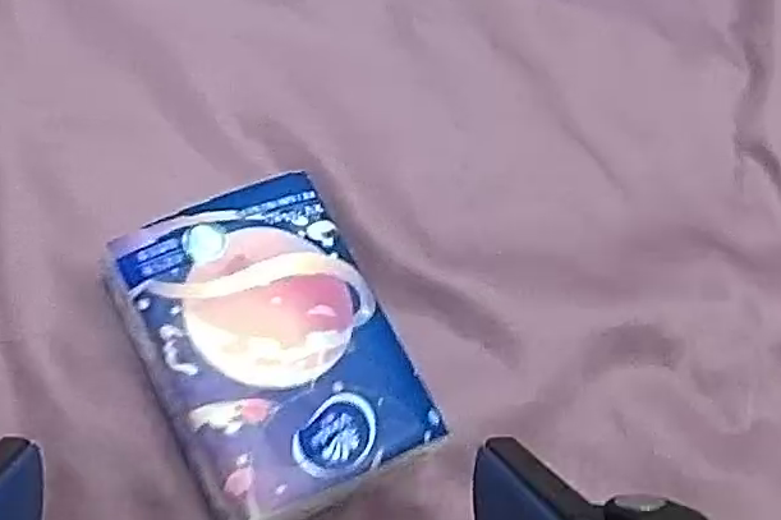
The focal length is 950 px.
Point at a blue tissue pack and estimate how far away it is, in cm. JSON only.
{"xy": [288, 389], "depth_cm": 19.5}
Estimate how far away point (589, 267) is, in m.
0.239
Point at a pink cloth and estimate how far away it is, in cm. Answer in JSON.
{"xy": [715, 187], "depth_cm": 25.8}
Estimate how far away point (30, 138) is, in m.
0.227
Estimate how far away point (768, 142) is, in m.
0.268
